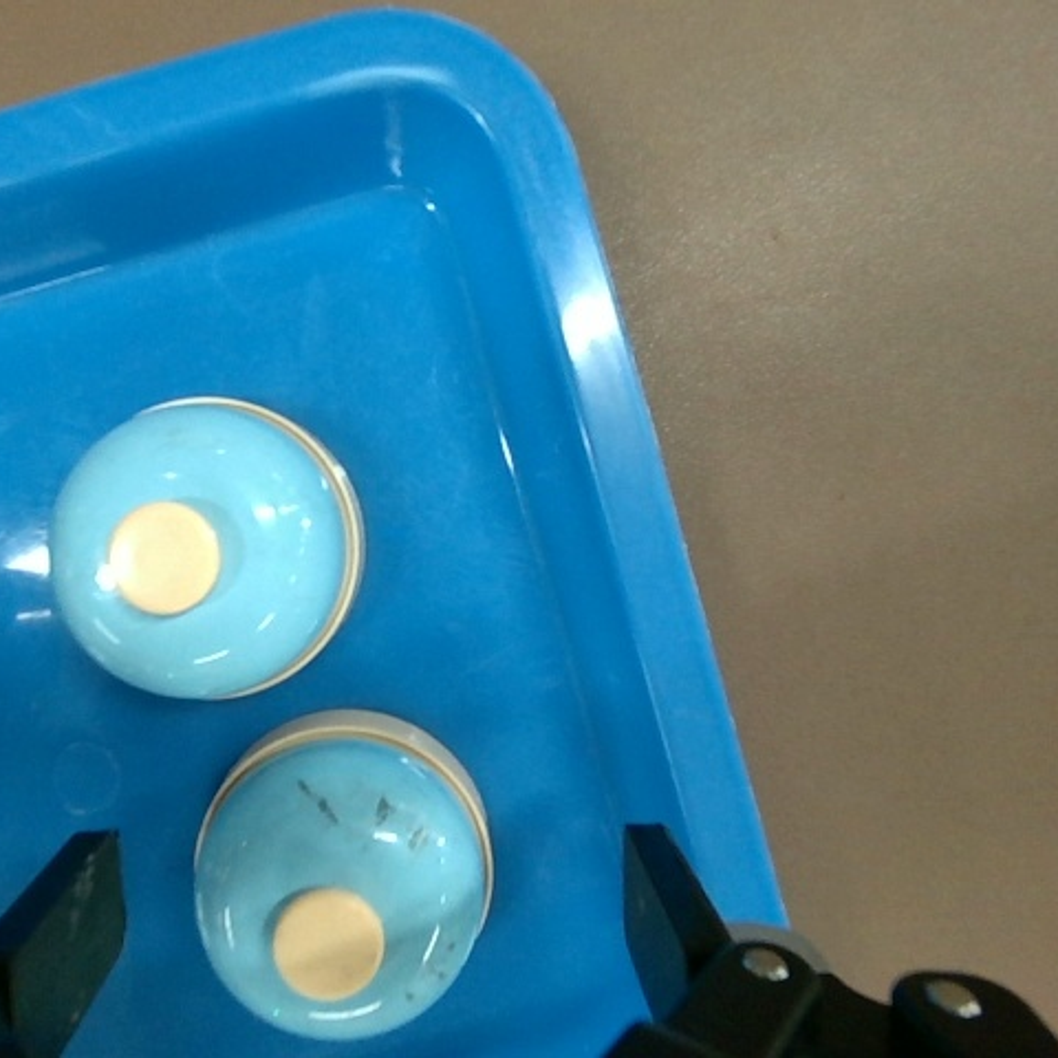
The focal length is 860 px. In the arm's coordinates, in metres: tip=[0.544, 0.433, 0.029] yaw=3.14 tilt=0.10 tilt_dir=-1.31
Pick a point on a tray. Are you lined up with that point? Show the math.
Tray: at (322, 221)
Going straight down, the gripper lands at: (371, 842)
Offset right in the picture ≈ -0.012 m
Offset up in the picture ≈ 0.130 m
Picture right, in the arm's axes = (cos(yaw), sin(yaw)) = (cos(3.14), sin(3.14)) = (-1.000, 0.002)
Picture up, in the arm's axes = (-sin(yaw), cos(yaw)) = (-0.002, -1.000)
Move = offset right × picture right + offset up × picture up = -0.012 × (-1.000, 0.002) + 0.130 × (-0.002, -1.000) = (0.012, -0.130) m
Target = tip + move = (0.544, 0.433) + (0.012, -0.130) = (0.556, 0.303) m
Distance to move = √(0.012² + (-0.130)²) = 0.131 m
Lined up (within 0.02 m)? 0.131 ≥ 0.02, so no
